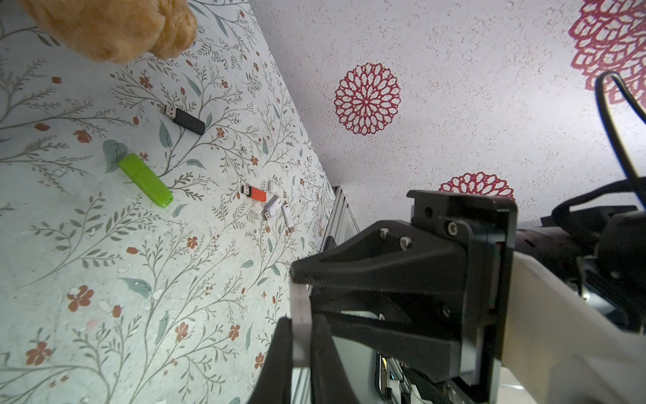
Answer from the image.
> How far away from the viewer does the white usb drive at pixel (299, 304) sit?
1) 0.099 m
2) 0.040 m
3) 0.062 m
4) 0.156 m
1)
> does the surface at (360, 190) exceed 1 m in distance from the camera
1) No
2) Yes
1)
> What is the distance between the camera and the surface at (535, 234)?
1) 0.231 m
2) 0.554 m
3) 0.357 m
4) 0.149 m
4)
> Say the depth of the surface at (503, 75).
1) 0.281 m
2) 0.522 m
2)
